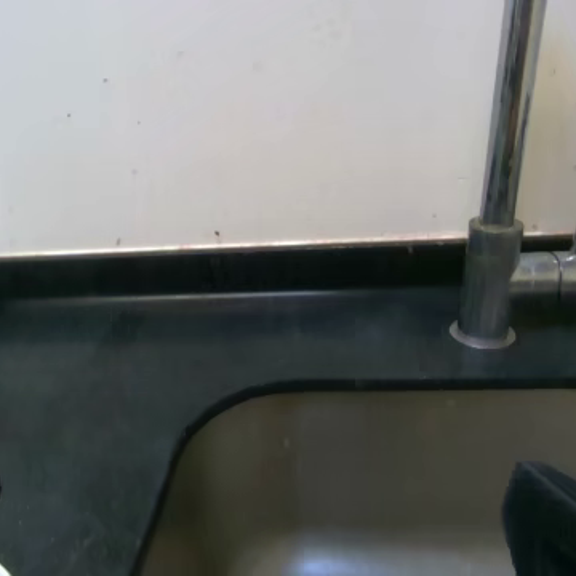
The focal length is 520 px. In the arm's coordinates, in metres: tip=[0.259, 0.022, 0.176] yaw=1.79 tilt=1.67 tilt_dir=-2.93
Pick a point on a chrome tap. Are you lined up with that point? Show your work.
Chrome tap: pixel (509, 160)
Spot straight below the gripper: below the picture
Gap right in the picture ≈ 0.160 m
Gap up in the picture ≈ 0.315 m
Picture right, in the arm's axes = (cos(yaw), sin(yaw)) = (cos(1.79), sin(1.79)) = (-0.217, 0.976)
Picture up, in the arm's axes = (-sin(yaw), cos(yaw)) = (-0.976, -0.217)
Move = gap right × picture right + gap up × picture up = 0.160 × (-0.217, 0.976) + 0.315 × (-0.976, -0.217) = (-0.342, 0.088) m
Target = tip + move = (0.259, 0.022) + (-0.342, 0.088) = (-0.083, 0.110) m
Distance to move = √((-0.342)² + 0.088²) = 0.353 m
Lined up (within 0.02 m)? 0.353 ≥ 0.02, so no
